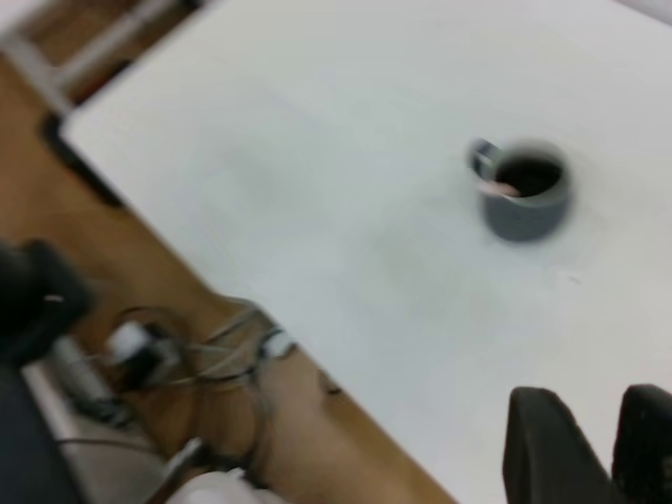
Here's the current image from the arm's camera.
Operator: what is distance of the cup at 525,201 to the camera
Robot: 22.8 inches
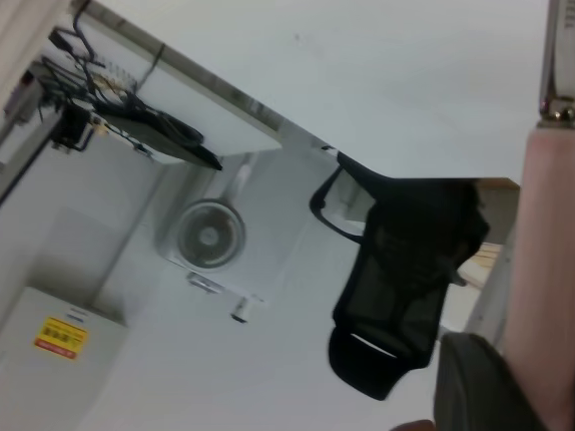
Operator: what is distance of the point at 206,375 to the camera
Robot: 91.6 inches
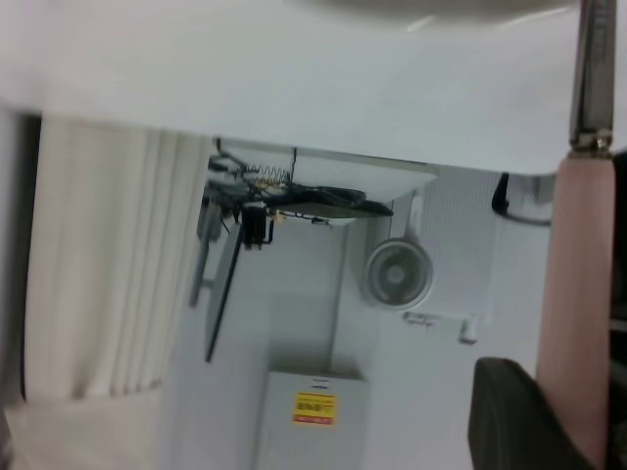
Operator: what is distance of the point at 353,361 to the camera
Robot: 90.7 inches
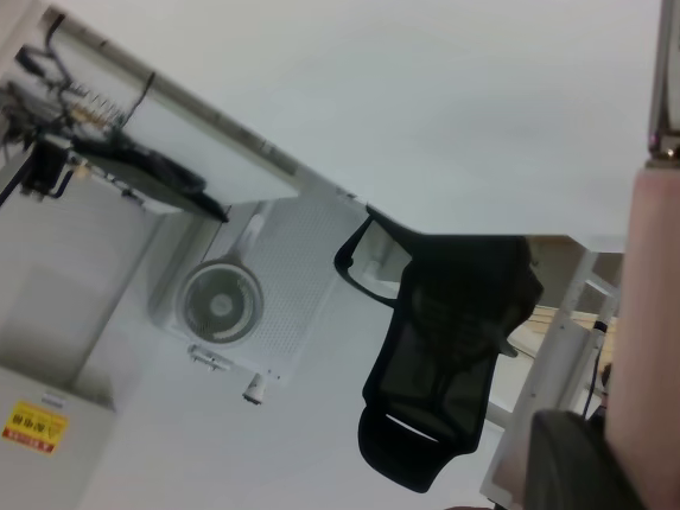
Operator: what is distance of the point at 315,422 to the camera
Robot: 94.3 inches
